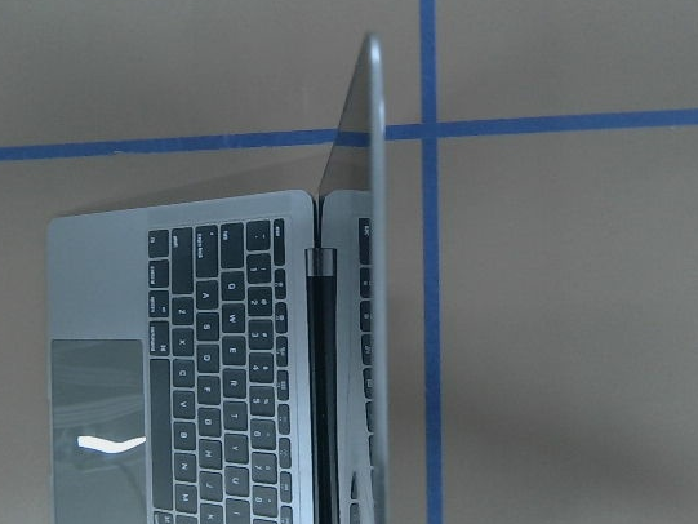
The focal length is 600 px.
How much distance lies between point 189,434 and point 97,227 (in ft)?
0.517

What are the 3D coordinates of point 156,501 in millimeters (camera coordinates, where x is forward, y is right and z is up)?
(399, -131, -163)

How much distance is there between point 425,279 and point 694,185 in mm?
174

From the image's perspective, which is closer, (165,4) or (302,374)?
(302,374)

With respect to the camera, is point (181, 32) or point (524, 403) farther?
point (181, 32)

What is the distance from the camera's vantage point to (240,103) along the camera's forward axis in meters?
0.413

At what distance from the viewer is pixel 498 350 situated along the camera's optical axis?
38.5 centimetres

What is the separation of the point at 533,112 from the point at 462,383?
180 mm

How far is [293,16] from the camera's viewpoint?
16.22 inches

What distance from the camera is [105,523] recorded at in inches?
15.93

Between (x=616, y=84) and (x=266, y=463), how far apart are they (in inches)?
12.99

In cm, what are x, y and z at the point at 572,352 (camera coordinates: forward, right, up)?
(38.0, 14.1, -5.8)

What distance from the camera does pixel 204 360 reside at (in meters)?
0.398

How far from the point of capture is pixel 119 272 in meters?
0.412

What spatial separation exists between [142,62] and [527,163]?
0.894 feet

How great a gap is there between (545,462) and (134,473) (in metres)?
0.273

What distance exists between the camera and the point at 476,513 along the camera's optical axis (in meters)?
0.382

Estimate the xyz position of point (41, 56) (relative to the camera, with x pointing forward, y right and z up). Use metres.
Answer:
(0.432, -0.222, 0.149)

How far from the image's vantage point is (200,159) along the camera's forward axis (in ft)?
1.360

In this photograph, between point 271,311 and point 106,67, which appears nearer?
point 271,311

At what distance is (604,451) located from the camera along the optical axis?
1.231 ft
